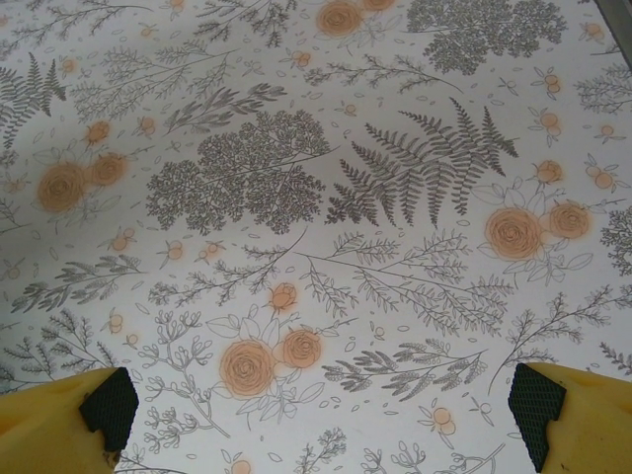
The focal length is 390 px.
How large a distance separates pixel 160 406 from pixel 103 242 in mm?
136

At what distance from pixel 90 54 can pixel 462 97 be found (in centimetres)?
33.9

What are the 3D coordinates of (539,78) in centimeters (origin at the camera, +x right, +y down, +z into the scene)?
(18.1, -13.0, 31.2)

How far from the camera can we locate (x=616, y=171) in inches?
11.33

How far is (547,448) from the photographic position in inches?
3.20

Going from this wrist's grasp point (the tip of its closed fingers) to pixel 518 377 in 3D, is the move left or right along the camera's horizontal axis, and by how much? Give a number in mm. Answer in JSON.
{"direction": "right", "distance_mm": 47}

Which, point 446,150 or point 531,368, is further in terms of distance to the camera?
point 446,150

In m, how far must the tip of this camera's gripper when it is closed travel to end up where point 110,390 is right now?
0.05

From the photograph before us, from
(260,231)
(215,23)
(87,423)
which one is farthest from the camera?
(215,23)

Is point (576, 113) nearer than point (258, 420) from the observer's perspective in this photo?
No

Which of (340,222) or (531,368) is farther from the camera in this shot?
(340,222)

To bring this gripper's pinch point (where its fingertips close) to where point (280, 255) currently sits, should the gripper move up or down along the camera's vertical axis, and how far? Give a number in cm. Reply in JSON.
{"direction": "up", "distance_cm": 2.2}

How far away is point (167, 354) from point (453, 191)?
24.6 cm

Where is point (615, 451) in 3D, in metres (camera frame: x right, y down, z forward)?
(0.049, 0.036, 0.063)

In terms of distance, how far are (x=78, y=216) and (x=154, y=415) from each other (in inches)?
6.72

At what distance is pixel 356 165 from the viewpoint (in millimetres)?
306

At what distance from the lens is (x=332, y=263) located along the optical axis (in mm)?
288

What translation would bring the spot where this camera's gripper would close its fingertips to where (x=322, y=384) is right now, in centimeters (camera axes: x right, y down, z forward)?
(0.1, 6.7, 17.4)

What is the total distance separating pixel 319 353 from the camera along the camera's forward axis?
0.27m

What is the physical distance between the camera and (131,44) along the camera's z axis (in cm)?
35.6

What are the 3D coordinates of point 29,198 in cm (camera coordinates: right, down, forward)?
(-24.6, -3.2, 32.4)

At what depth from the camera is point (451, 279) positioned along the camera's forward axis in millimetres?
278

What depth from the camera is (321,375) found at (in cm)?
26.9

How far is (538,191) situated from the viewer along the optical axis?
0.947ft

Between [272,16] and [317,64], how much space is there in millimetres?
69

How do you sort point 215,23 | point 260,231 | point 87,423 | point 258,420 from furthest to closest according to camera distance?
point 215,23
point 260,231
point 258,420
point 87,423

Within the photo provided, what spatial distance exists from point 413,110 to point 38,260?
12.93 inches
